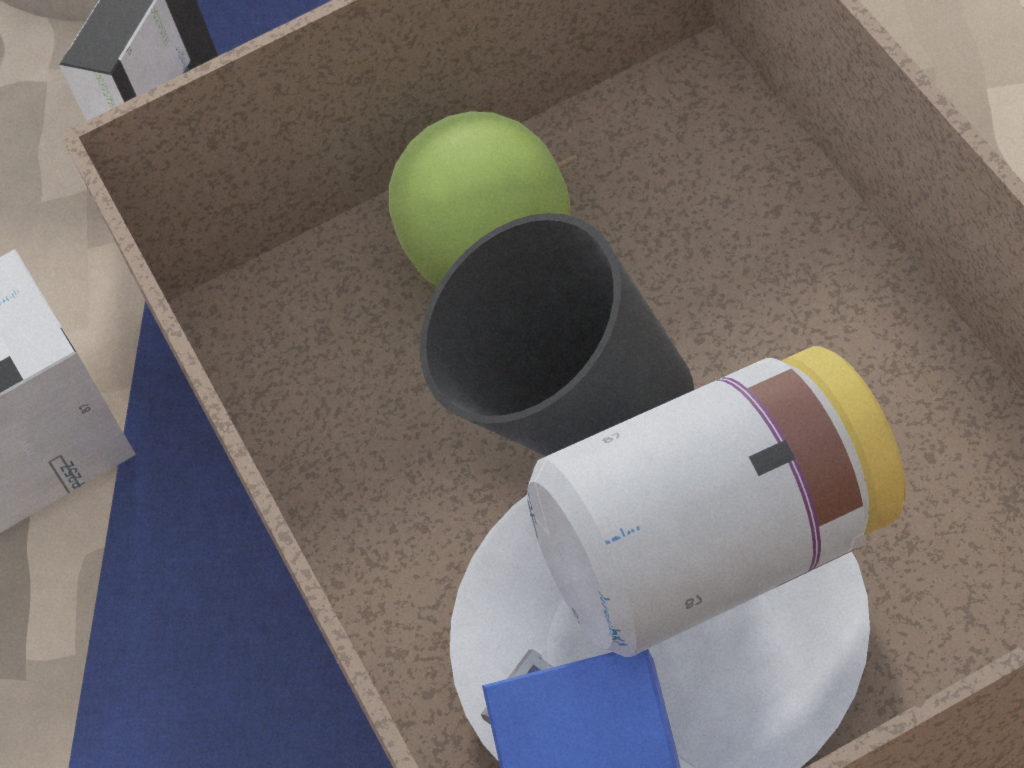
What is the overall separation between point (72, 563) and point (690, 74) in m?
0.36

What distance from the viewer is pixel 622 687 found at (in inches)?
30.29

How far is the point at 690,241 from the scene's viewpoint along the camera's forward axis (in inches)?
37.74

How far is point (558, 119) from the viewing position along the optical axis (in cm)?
101.0

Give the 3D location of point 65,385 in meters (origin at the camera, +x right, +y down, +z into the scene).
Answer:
(-0.182, 0.001, 0.892)

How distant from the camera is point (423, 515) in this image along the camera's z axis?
0.90 m

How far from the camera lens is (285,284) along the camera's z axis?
3.223ft

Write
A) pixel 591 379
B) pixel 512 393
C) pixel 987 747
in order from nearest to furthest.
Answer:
1. pixel 987 747
2. pixel 591 379
3. pixel 512 393

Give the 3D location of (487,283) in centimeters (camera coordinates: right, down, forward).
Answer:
(-0.9, -3.9, 85.1)

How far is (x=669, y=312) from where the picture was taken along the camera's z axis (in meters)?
0.94

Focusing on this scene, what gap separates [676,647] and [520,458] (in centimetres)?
11.3

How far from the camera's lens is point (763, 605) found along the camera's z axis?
0.85m

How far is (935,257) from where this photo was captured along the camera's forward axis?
2.974 feet

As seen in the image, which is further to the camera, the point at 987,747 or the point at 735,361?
the point at 735,361

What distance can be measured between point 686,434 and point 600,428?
73 millimetres

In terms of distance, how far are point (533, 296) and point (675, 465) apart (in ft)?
0.47

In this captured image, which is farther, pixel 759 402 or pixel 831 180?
pixel 831 180
